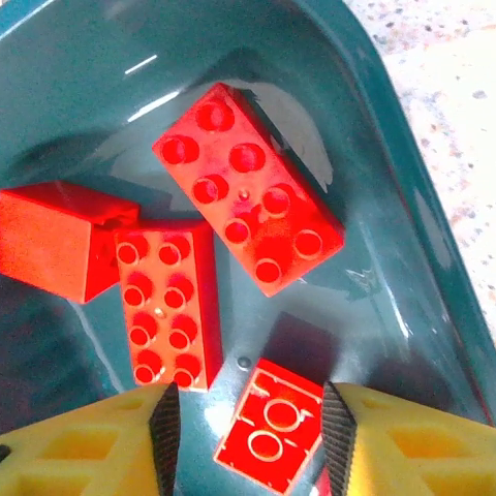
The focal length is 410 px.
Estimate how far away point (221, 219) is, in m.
0.130
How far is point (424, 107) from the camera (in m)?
0.128
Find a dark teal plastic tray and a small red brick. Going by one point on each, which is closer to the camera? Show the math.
Dark teal plastic tray: pixel (36, 93), depth ≈ 11.5 cm
Small red brick: pixel (269, 439), depth ≈ 15.0 cm
Depths: 11.5 < 15.0
Answer: dark teal plastic tray
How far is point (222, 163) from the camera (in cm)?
12.6
